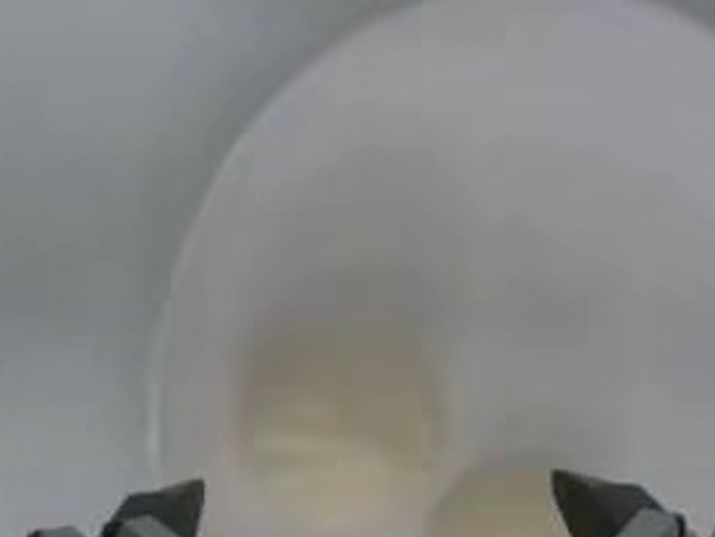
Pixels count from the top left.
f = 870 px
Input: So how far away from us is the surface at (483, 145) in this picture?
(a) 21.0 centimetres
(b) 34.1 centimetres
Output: b
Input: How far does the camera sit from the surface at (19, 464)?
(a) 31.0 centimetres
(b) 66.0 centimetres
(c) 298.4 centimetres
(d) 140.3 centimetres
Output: a
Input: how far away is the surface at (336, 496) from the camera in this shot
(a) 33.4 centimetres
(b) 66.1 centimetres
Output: a
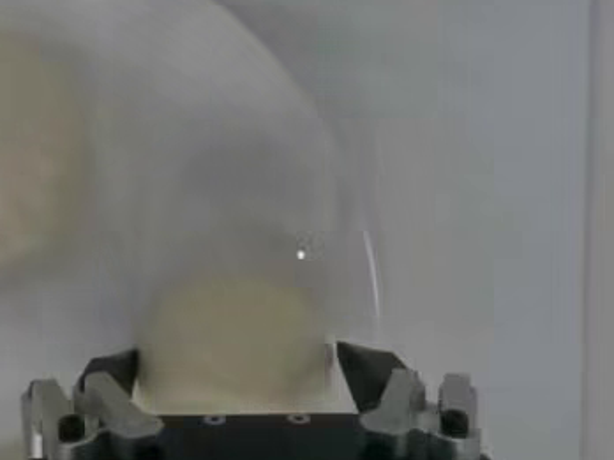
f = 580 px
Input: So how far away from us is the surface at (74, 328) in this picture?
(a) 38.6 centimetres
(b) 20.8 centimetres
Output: b
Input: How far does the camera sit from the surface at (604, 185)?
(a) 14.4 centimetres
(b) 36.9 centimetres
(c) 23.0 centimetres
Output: b
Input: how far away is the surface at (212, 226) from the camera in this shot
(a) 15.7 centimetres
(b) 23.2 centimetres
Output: b
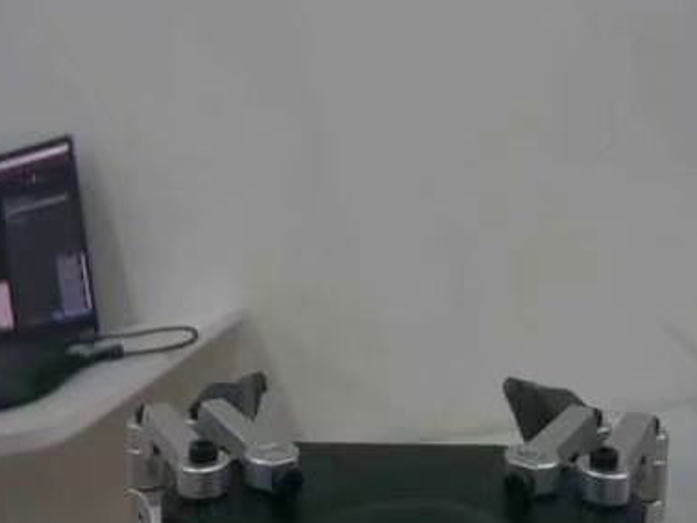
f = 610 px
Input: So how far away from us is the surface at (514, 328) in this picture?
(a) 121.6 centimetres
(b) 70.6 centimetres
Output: b
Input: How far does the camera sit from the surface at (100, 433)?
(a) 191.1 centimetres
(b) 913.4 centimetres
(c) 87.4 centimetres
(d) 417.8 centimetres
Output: c
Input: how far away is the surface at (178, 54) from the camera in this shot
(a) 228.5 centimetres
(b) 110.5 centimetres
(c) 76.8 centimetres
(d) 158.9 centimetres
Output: c
